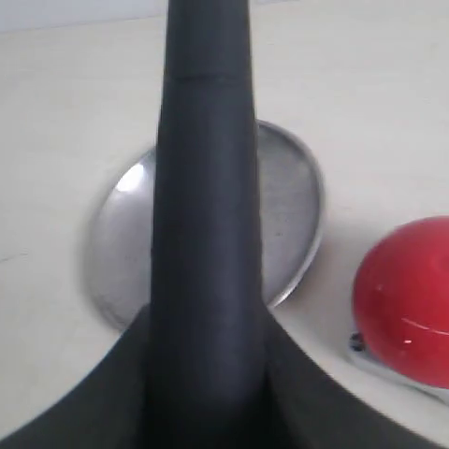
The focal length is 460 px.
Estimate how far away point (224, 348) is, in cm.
7.7
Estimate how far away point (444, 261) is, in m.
0.226
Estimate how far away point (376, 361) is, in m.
0.256
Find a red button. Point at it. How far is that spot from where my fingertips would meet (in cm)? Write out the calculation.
Where the fingertips would meet: at (203, 336), depth ≈ 12.0 cm
Red button: at (427, 284), depth ≈ 22.5 cm
Forward = object depth − fingertip depth = 22.5 − 12.0 = 10.5 cm
Right of the fingertips ≈ 10.9 cm
Down from the fingertips ≈ 0.4 cm
Total distance = √(forward² + right² + down²) = √(10.5² + 10.9² + 0.4²) = 15.1 cm
